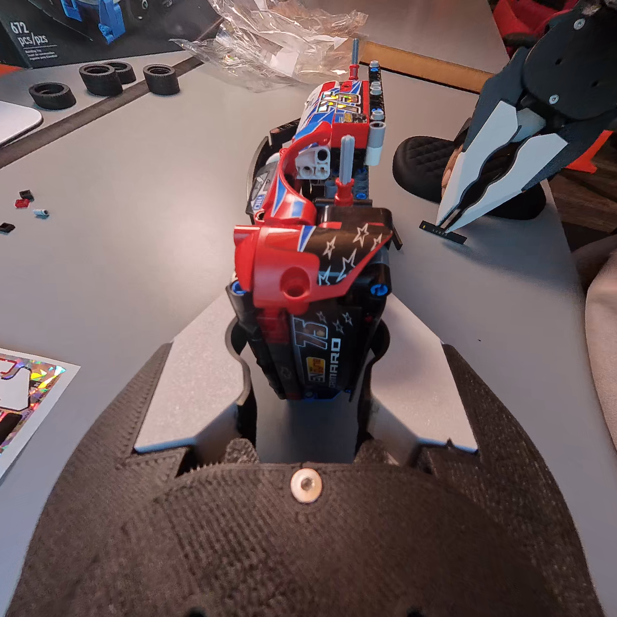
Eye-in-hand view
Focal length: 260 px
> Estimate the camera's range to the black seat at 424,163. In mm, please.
Roughly 316 mm from the viewpoint.
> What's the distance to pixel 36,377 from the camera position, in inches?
Around 6.3 in.
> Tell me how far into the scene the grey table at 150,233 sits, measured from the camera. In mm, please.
233 mm.
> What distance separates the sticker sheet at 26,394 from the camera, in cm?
About 15.3 cm from the camera.
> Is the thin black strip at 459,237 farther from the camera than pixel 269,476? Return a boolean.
true
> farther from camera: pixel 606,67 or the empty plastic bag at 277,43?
The more distant is the empty plastic bag at 277,43.
